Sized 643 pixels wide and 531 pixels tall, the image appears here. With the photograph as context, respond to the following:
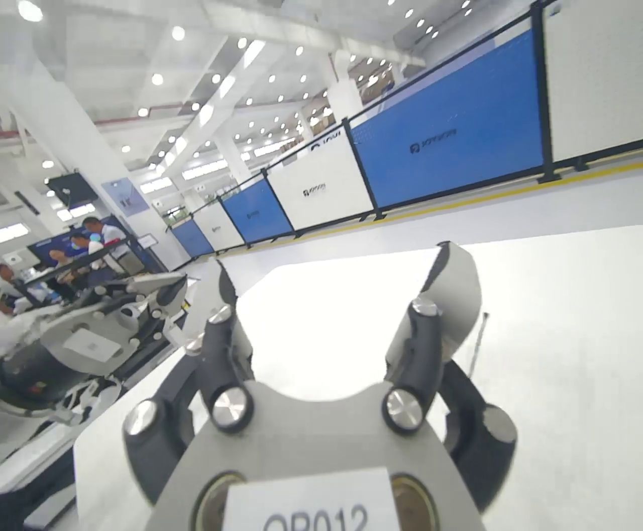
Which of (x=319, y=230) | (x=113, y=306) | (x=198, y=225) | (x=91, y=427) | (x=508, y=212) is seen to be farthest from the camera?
(x=198, y=225)

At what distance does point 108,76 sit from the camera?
519.0cm

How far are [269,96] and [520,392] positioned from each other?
308.97 inches

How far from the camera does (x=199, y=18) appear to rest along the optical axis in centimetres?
475.1

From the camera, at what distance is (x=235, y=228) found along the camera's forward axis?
405.1cm

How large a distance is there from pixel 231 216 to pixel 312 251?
86.30 inches

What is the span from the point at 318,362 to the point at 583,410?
10.56 inches

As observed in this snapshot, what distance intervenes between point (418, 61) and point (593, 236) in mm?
7762

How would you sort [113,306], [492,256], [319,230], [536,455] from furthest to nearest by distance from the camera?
[319,230] → [492,256] → [113,306] → [536,455]

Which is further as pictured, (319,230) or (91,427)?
(319,230)

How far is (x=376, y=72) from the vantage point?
5.917 meters

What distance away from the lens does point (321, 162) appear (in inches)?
104.98

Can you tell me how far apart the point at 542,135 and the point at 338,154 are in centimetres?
167.5

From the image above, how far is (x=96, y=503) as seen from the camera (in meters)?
0.273

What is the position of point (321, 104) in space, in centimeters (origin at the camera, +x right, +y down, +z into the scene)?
(-7.4, -380.6, 575.1)

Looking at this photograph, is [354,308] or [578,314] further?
[354,308]

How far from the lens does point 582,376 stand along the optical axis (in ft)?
0.642

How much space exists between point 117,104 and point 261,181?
19.727 ft

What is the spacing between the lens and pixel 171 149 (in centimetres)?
672.5

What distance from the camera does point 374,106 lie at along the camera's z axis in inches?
82.66

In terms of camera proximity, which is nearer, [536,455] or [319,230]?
[536,455]

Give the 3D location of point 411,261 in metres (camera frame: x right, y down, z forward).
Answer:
(0.176, 0.017, 0.460)

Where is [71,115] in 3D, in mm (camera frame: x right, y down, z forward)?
(-4842, -2613, 4209)
